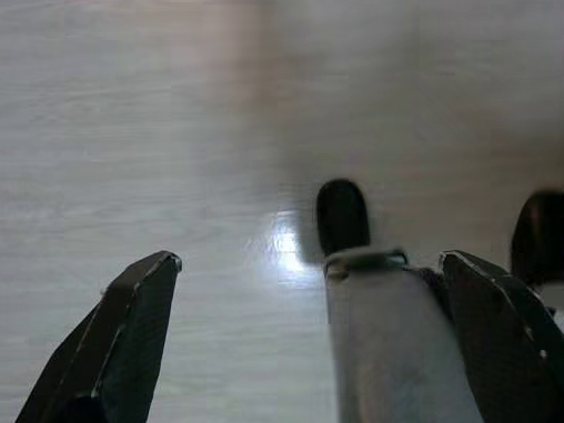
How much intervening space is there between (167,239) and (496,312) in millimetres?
575

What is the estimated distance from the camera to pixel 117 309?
0.081 meters

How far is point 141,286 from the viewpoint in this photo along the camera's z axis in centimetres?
8.8

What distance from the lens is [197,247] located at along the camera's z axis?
2.055 ft

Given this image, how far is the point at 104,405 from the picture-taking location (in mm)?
70

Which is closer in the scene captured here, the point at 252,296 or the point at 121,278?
the point at 121,278

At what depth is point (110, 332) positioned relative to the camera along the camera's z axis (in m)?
0.077

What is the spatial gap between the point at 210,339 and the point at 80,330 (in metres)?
0.594

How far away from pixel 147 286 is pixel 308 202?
0.527 metres

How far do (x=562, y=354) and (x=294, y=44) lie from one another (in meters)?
0.567

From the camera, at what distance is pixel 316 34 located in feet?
1.914

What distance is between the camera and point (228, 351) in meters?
0.649

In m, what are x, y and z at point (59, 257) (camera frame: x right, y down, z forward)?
(-0.312, 0.064, 0.634)

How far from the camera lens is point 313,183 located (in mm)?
607

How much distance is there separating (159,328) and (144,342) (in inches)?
0.41

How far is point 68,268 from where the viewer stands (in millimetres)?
636

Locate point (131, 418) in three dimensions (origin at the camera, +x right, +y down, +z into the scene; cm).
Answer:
(-2.6, 3.6, 8.0)

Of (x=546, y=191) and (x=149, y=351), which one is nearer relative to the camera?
(x=149, y=351)

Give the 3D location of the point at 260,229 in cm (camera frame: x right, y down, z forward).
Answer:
(-3.0, 2.4, 62.0)

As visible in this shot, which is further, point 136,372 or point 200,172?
point 200,172

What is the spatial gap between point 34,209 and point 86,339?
62.9 centimetres
